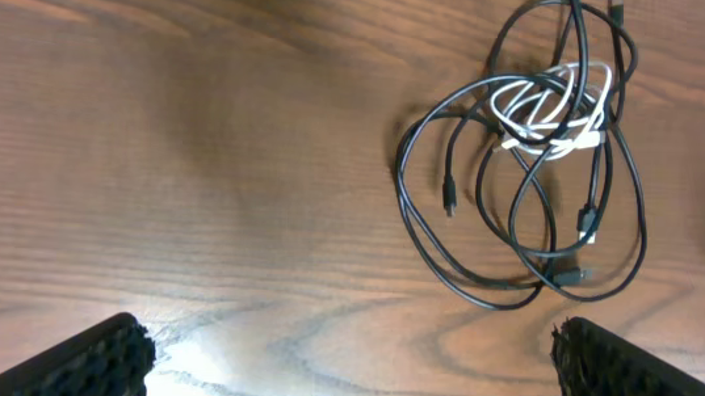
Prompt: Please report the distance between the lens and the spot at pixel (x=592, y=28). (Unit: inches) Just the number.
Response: 15.4

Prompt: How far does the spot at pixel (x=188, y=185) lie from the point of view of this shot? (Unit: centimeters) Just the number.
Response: 28.9

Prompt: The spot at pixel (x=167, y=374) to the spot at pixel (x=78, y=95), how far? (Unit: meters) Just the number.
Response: 0.191

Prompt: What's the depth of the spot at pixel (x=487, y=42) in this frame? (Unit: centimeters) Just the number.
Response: 35.8

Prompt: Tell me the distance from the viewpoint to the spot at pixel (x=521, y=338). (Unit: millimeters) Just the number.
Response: 361

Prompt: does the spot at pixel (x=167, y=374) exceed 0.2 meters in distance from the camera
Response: yes

